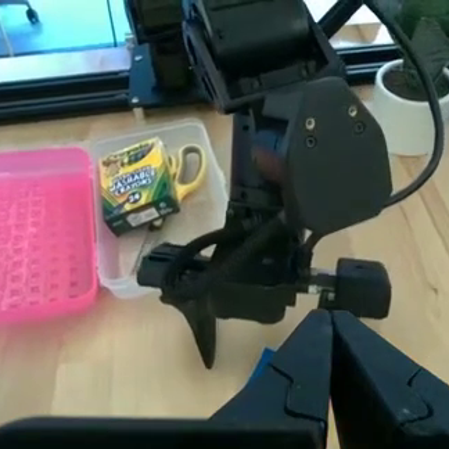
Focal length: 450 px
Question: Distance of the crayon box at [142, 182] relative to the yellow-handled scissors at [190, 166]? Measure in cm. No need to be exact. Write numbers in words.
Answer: Eight centimetres.

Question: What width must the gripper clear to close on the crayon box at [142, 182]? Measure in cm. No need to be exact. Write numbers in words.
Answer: Eight centimetres.

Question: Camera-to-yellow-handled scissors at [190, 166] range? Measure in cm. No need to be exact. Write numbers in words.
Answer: Fifty-four centimetres.

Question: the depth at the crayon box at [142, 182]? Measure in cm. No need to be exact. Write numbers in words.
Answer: Forty-seven centimetres.

